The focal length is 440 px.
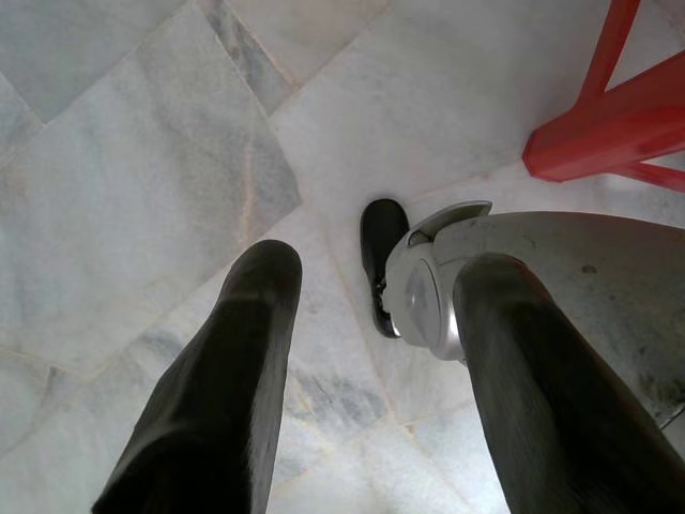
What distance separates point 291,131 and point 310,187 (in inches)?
3.39

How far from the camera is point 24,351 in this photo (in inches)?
26.98

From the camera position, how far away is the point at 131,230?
656 millimetres

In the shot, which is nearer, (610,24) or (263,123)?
(610,24)

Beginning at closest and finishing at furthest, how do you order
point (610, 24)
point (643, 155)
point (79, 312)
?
point (643, 155) < point (610, 24) < point (79, 312)

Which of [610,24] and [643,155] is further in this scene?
[610,24]

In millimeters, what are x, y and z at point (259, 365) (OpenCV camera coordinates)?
(-13, 16, 65)

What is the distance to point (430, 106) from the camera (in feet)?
2.021

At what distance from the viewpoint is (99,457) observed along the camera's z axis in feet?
2.299

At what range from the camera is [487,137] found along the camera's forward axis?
617mm

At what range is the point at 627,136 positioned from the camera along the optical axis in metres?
0.414

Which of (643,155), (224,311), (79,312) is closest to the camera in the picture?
(224,311)

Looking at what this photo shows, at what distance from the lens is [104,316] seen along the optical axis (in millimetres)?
672

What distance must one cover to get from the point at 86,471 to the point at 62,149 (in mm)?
513

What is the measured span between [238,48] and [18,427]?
0.688 meters

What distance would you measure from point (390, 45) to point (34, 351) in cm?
71.5

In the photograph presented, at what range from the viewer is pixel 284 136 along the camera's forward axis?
2.065 ft

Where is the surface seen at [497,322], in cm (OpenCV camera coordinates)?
(2.7, 1.1, 7.7)

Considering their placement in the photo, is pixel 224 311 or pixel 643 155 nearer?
pixel 224 311

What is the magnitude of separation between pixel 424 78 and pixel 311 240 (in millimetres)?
281

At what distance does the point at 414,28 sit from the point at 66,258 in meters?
0.620

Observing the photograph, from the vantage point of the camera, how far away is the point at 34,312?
677 millimetres

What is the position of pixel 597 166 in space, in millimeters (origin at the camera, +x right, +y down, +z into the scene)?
(285, -105, 487)
